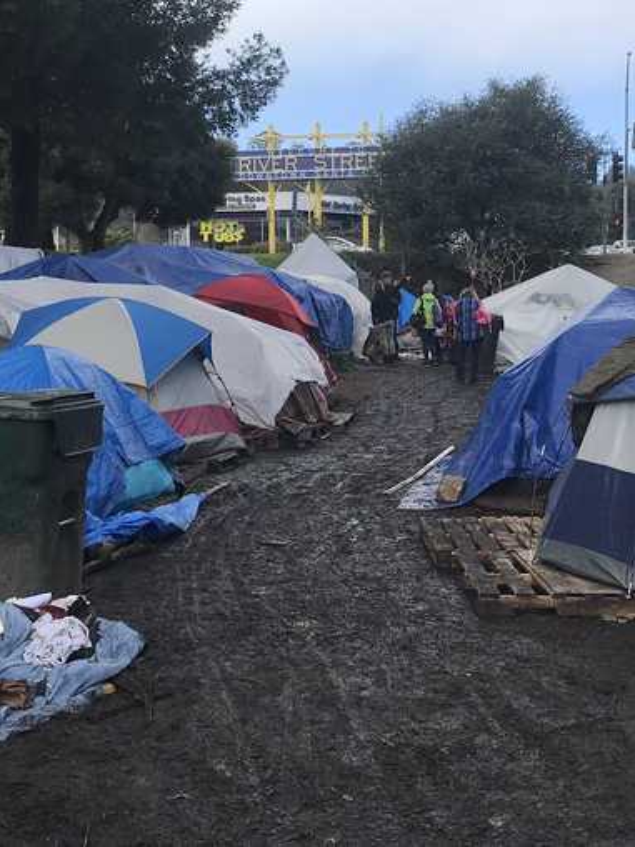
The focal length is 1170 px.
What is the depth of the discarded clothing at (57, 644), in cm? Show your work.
Endpoints: (24, 644), (92, 644)
Actual size ≈ 35.7 cm
Size in pixels = 92 − 24 = 68 px
Distance = focal length × actual size ÷ size in pixels = 1170 × 35.7 ÷ 68 = 614.2 cm
